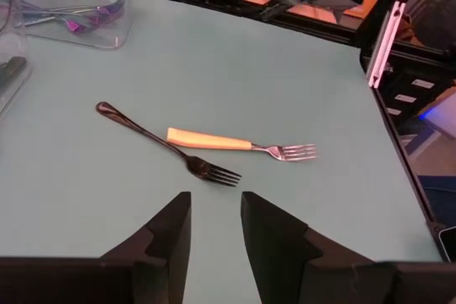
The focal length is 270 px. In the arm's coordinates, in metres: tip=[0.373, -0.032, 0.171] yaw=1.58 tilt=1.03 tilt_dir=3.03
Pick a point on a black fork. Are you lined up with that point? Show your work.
Black fork: pixel (170, 145)
Spot straight below the gripper: (162, 295)
Error right in the picture ≈ -0.002 m
Error up in the picture ≈ 0.166 m
Picture right, in the arm's axes = (cos(yaw), sin(yaw)) = (cos(1.58), sin(1.58)) = (-0.009, 1.000)
Picture up, in the arm's axes = (-sin(yaw), cos(yaw)) = (-1.000, -0.009)
Move = error right * picture right + error up * picture up = -0.002 * (-0.009, 1.000) + 0.166 * (-1.000, -0.009) = (-0.166, -0.003) m
New position = tip + move = (0.373, -0.032) + (-0.166, -0.003) = (0.207, -0.035) m
Distance to move = sqrt((-0.166)^2 + (-0.003)^2) = 0.166 m
Lined up (within 0.02 m)? 0.166 >= 0.02, so no
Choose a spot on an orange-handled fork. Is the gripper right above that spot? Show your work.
Orange-handled fork: pixel (242, 145)
Spot straight below the gripper: (162, 295)
Error right in the picture ≈ 0.091 m
Error up in the picture ≈ 0.175 m
Picture right, in the arm's axes = (cos(yaw), sin(yaw)) = (cos(1.58), sin(1.58)) = (-0.009, 1.000)
Picture up, in the arm's axes = (-sin(yaw), cos(yaw)) = (-1.000, -0.009)
Move = error right * picture right + error up * picture up = 0.091 * (-0.009, 1.000) + 0.175 * (-1.000, -0.009) = (-0.176, 0.089) m
New position = tip + move = (0.373, -0.032) + (-0.176, 0.089) = (0.197, 0.057) m
Distance to move = sqrt((-0.176)^2 + 0.089^2) = 0.197 m
Lined up (within 0.02 m)? 0.197 >= 0.02, so no
